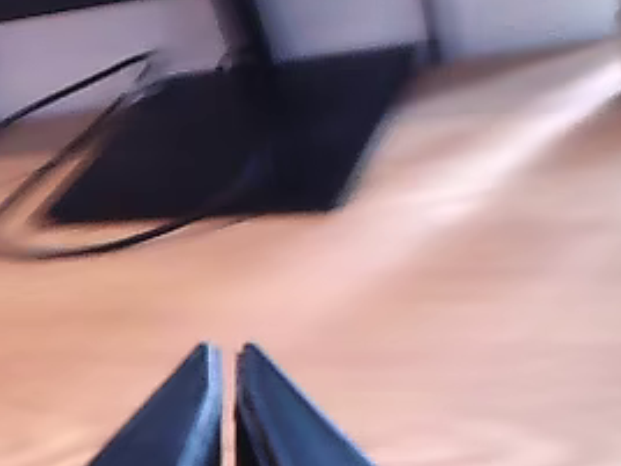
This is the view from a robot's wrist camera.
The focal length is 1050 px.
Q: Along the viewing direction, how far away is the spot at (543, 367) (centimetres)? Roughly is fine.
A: 36 cm
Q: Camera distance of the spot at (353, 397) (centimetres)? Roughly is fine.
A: 37 cm
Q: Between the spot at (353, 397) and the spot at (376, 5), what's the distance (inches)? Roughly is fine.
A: 12 in
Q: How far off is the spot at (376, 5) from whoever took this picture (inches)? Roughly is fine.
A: 24 in
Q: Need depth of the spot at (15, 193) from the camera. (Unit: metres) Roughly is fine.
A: 0.60 m
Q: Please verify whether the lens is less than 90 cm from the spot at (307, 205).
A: Yes
